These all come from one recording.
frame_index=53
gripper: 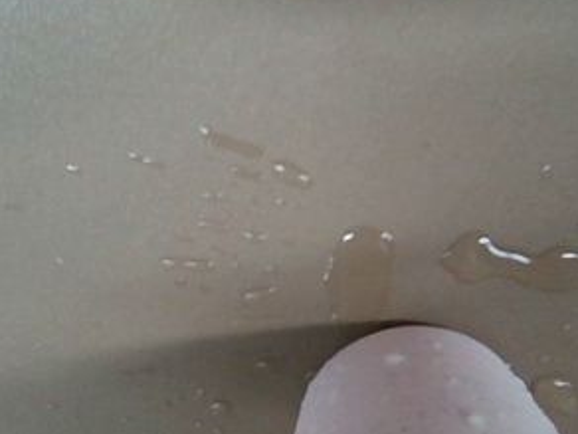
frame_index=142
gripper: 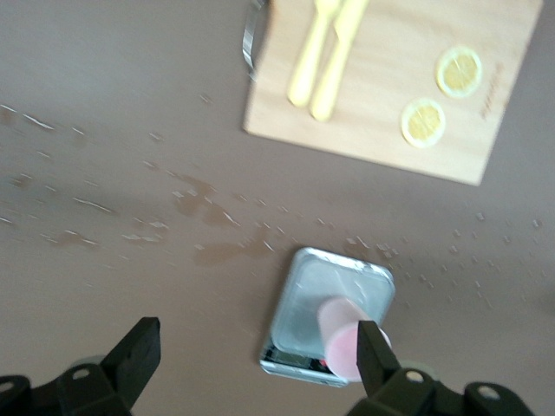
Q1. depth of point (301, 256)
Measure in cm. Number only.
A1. 45.7

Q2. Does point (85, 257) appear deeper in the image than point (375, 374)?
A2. yes

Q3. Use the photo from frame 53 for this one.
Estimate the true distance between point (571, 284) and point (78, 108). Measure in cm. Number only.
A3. 12.1

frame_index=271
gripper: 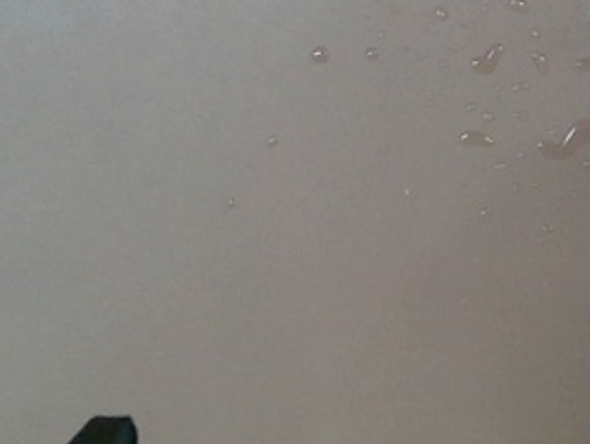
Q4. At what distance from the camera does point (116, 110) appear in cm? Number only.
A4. 65.2

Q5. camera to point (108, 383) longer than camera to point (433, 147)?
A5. yes

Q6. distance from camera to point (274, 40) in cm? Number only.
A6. 61.6

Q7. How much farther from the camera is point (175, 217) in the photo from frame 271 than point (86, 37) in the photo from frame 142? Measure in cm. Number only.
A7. 28.5

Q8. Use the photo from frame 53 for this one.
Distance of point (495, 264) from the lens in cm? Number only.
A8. 18.1

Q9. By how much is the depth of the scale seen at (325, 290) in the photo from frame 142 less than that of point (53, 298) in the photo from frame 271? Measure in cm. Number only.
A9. 25.5

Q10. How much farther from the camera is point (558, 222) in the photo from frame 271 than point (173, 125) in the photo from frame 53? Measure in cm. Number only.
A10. 45.3

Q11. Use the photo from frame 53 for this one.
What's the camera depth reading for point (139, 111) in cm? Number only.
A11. 17.2

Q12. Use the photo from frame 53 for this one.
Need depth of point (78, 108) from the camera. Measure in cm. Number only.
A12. 17.2

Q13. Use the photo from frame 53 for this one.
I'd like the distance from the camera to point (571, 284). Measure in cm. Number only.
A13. 18.3

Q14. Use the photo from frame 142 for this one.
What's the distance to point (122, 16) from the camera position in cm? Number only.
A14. 38.6

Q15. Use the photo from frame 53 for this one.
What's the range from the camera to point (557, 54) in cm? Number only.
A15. 16.4

